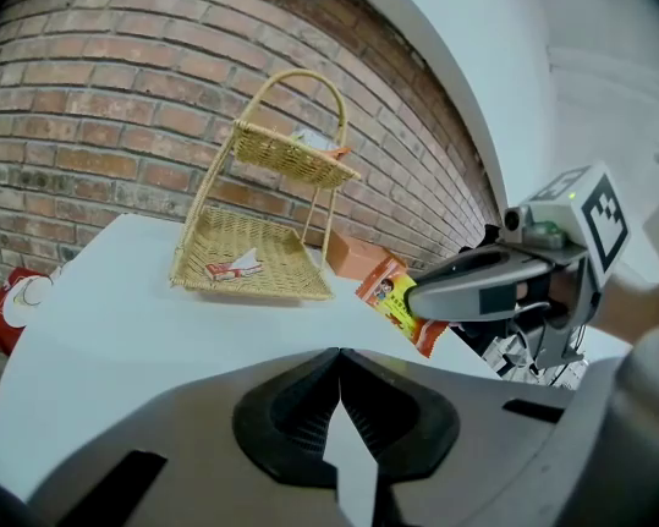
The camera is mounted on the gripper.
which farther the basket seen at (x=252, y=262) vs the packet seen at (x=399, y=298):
The basket.
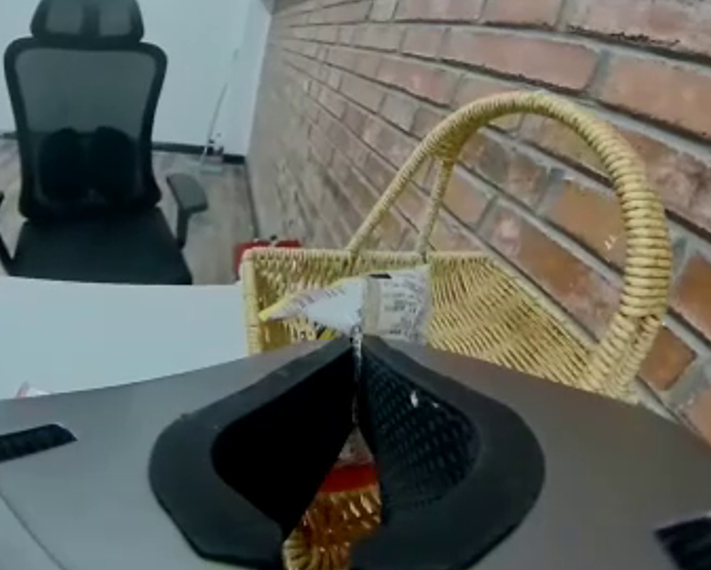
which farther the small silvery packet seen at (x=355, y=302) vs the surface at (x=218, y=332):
The surface at (x=218, y=332).
